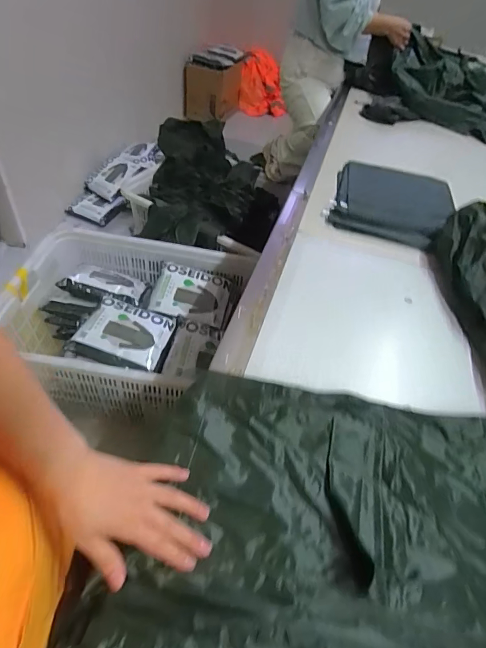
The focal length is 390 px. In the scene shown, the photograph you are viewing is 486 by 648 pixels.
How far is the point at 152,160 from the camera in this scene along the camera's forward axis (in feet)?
7.42

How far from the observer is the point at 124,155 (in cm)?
222.9

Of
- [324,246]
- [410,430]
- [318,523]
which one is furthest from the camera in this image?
[324,246]

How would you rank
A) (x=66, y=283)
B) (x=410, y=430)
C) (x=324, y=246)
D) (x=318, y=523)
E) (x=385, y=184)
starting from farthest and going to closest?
(x=66, y=283) → (x=385, y=184) → (x=324, y=246) → (x=410, y=430) → (x=318, y=523)

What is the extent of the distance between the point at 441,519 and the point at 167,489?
315 mm

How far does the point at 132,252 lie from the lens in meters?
1.42

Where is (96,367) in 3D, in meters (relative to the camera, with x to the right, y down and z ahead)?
(-0.387, 0.116, 1.030)

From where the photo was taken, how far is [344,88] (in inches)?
60.97

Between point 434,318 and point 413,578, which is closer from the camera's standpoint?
point 413,578

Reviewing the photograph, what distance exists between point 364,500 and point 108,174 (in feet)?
7.09

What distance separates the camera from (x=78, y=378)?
111.0 cm

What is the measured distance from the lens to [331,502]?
1.464 feet

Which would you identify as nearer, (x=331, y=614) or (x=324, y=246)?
(x=331, y=614)

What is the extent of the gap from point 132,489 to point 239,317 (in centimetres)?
32.0

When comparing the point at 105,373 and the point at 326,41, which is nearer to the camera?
the point at 105,373

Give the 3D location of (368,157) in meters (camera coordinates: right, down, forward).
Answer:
(0.371, -0.492, 1.146)

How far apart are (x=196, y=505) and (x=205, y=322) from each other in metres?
0.90

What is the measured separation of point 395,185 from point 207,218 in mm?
794

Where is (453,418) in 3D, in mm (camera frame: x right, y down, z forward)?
(281, 127, 519)

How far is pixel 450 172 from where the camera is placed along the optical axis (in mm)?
1165

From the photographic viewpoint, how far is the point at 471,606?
0.39 meters

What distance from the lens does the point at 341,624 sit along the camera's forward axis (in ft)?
1.17

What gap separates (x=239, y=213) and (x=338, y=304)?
103.4 centimetres
